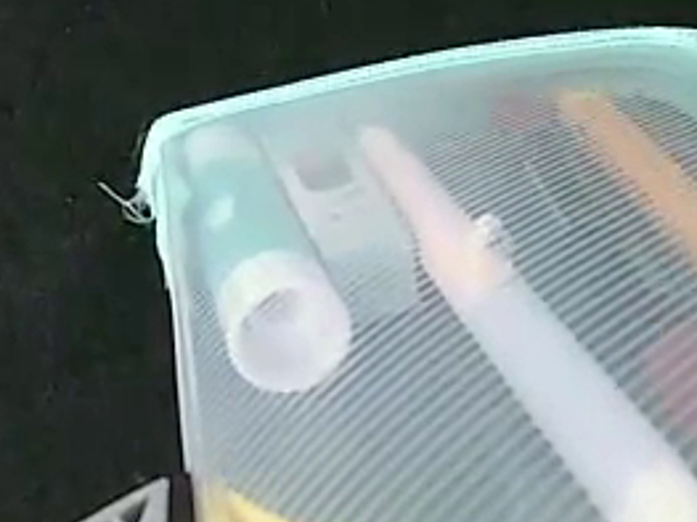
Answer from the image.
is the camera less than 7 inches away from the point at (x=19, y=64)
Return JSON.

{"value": false}

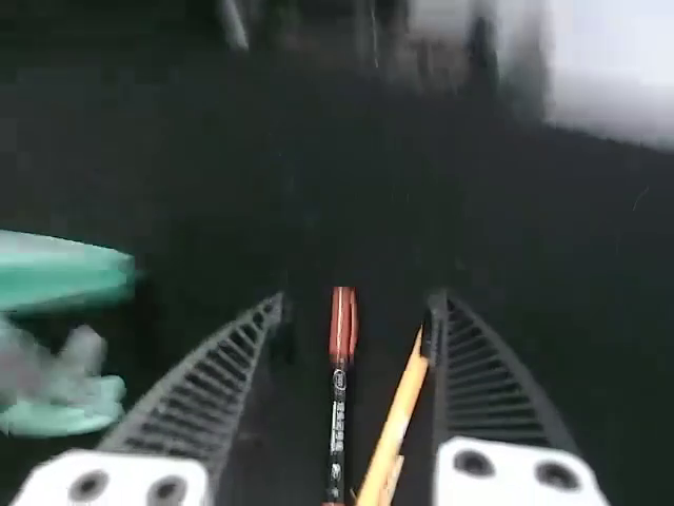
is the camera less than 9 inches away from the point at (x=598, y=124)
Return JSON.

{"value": false}

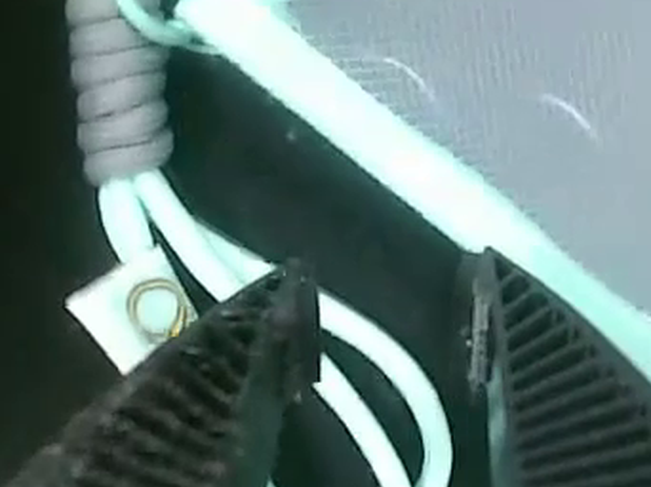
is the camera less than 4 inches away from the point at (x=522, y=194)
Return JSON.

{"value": false}

